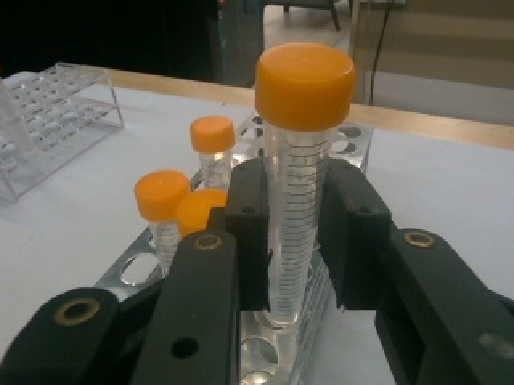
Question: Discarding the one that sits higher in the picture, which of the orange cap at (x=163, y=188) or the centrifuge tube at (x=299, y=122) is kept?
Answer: the orange cap

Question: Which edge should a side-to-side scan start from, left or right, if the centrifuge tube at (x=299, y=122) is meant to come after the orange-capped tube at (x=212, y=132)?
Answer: left

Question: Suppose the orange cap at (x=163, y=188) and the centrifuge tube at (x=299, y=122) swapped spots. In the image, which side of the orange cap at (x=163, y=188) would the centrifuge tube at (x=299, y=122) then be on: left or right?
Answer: left

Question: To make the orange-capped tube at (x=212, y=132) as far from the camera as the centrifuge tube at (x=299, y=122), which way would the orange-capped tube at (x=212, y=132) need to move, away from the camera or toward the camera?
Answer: toward the camera

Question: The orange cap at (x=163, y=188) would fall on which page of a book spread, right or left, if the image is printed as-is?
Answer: left

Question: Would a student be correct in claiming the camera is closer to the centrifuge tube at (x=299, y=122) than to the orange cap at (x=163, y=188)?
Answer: yes

